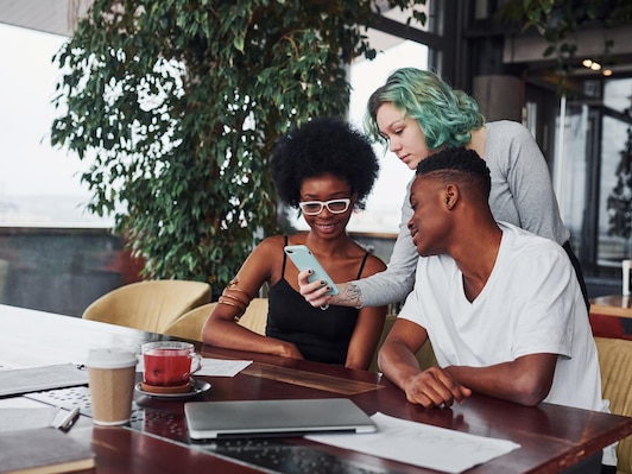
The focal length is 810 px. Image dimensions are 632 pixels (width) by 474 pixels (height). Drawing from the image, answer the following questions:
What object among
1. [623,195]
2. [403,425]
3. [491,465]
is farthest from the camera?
[623,195]

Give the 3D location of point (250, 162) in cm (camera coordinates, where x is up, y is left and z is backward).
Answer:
(37, 32, -394)

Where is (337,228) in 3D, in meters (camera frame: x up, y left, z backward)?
(0.03, -0.07, -2.45)

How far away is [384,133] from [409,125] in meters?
0.11

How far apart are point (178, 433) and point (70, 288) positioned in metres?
3.38

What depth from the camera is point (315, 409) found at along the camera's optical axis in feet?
4.50

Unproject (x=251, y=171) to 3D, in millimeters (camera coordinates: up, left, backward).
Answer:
(326, 323, -4034)

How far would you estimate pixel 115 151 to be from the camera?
13.5 feet

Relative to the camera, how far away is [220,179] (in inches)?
160

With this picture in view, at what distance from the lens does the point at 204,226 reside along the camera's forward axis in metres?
4.21

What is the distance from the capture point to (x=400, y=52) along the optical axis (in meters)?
5.96

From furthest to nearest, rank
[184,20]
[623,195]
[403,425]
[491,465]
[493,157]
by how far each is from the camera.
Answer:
[623,195]
[184,20]
[493,157]
[403,425]
[491,465]

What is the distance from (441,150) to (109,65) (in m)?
2.43

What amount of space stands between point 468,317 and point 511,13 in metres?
4.89

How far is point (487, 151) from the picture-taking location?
2.22 m

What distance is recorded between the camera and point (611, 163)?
7.04 meters

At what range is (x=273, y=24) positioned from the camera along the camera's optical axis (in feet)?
13.2

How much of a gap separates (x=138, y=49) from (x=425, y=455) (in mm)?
3231

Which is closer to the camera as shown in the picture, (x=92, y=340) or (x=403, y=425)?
(x=403, y=425)

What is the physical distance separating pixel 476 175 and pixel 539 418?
59cm

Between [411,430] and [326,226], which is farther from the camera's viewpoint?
[326,226]

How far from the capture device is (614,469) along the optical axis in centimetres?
165

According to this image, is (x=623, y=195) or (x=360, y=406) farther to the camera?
(x=623, y=195)
